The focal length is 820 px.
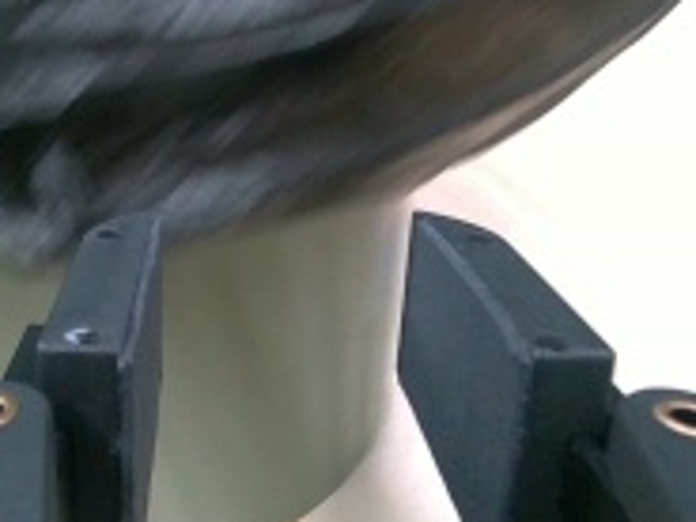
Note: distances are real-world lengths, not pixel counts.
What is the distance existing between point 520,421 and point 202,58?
80 mm

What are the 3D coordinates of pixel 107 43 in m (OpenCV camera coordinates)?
(-0.039, -0.035, 0.127)

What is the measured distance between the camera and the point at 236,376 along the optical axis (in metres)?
0.218

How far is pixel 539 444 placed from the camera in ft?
0.257

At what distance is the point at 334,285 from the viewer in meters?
0.218

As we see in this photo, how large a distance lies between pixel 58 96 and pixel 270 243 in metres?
0.071

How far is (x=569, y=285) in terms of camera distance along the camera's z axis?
37.1 centimetres

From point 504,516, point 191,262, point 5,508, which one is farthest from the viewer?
point 191,262

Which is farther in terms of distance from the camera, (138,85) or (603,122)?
(603,122)

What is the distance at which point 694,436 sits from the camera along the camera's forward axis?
0.071 m

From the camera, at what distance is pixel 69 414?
7.1cm

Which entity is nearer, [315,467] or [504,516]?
[504,516]

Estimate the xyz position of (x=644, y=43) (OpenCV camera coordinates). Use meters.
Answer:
(0.165, -0.124, 0.494)

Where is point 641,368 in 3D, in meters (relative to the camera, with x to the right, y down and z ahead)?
(0.109, 0.040, 0.340)

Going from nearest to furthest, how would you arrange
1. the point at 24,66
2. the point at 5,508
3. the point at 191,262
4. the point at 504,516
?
the point at 5,508 → the point at 504,516 → the point at 24,66 → the point at 191,262

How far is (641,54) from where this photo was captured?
0.488 m

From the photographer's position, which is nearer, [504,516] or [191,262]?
[504,516]

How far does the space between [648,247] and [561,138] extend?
3.28 inches

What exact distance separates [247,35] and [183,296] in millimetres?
77

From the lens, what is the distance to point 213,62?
130mm

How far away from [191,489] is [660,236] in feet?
0.789

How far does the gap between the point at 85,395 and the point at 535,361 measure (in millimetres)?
39

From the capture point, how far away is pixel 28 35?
127 millimetres
